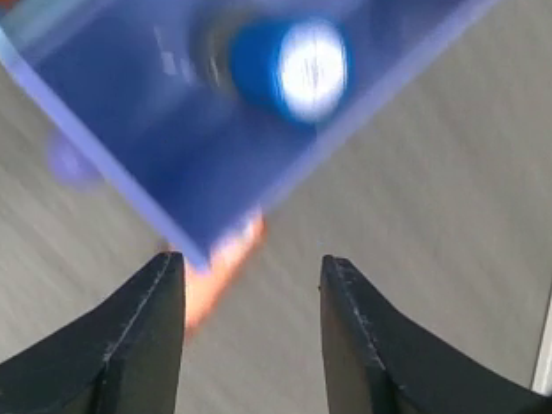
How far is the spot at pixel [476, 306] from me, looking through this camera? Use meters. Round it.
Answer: roughly 0.33 meters
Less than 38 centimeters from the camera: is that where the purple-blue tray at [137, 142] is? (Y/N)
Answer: Y
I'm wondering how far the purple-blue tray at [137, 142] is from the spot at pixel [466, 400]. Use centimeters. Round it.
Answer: roughly 19 centimeters
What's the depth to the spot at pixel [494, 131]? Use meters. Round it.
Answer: roughly 0.31 meters
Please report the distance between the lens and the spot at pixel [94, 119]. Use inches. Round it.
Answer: roughly 9 inches
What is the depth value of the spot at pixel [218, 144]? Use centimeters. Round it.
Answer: roughly 24 centimeters
